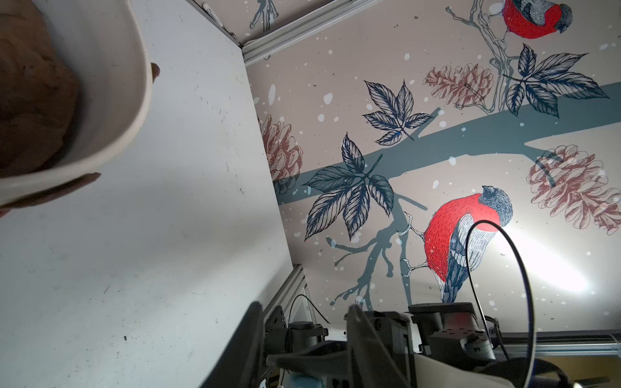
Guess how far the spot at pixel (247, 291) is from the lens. 48.7 cm.
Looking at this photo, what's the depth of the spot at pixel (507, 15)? 56.3 cm.
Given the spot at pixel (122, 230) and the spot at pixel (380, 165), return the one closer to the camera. The spot at pixel (122, 230).
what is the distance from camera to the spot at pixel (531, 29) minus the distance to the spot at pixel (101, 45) 38.2 cm.
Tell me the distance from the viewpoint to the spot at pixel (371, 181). 70.6 cm.
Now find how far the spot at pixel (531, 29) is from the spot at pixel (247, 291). 92.3 cm.
